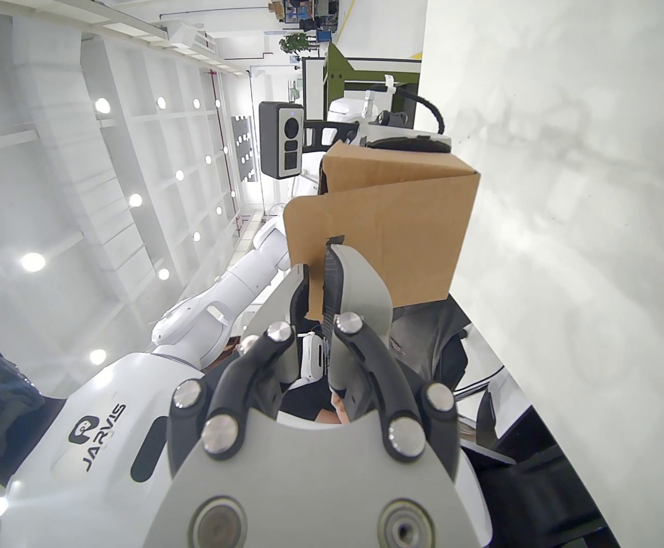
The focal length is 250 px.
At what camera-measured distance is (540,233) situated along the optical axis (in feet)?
0.822

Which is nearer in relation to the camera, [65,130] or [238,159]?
[65,130]

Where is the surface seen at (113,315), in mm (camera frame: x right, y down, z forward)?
(-3535, 874, 3994)

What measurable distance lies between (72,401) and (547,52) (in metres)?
0.684

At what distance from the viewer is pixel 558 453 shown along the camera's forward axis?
19.21 inches

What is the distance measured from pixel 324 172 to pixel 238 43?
7.415 meters

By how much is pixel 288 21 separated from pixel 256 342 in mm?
5884

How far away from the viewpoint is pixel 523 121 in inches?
10.14

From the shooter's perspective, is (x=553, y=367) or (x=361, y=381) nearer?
(x=361, y=381)

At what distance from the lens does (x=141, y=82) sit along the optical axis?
4238mm

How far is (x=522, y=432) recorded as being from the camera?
55.0 cm

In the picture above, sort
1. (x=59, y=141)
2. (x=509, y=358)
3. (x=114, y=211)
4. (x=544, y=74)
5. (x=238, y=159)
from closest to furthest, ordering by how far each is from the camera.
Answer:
(x=544, y=74)
(x=509, y=358)
(x=59, y=141)
(x=114, y=211)
(x=238, y=159)

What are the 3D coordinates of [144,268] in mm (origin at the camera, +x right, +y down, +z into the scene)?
(-3399, 92, 4580)

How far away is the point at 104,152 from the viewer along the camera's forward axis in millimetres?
3865

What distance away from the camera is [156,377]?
0.333m

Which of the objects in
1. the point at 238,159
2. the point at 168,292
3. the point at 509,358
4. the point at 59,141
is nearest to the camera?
the point at 509,358

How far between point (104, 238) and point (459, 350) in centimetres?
510.7

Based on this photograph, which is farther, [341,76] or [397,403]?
[341,76]

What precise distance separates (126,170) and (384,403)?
19.065 feet

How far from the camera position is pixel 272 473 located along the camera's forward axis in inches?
2.00

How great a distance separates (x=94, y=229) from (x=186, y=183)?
7.727 feet

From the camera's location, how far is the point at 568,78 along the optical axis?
19.9 centimetres

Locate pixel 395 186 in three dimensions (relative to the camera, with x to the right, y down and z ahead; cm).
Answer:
(3.7, -4.1, 13.0)
